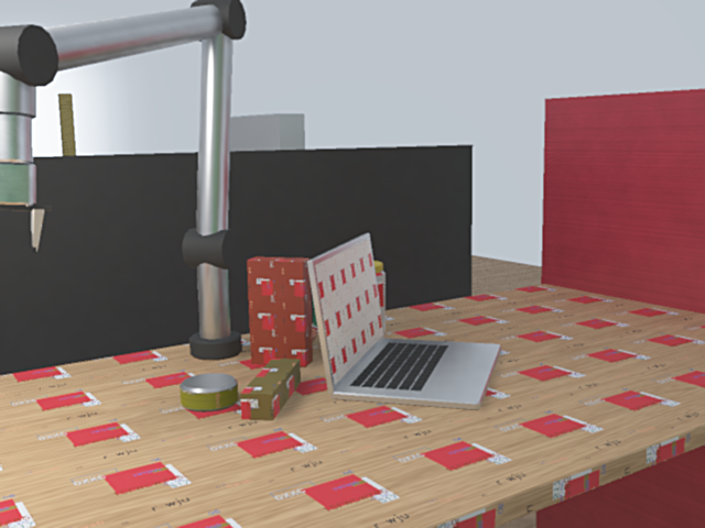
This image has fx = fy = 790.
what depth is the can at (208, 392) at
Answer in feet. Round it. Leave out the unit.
4

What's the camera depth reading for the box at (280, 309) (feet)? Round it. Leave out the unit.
4

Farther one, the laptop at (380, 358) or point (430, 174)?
point (430, 174)

